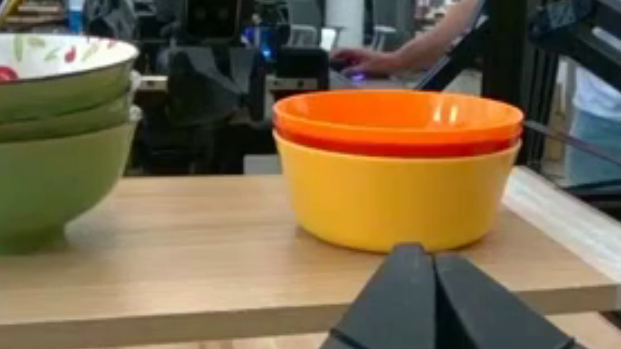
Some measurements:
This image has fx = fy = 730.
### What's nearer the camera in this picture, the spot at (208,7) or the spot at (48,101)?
The spot at (48,101).

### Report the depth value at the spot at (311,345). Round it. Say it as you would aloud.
Twenty-one inches.

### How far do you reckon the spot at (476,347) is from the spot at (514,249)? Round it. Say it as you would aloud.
Eleven inches.

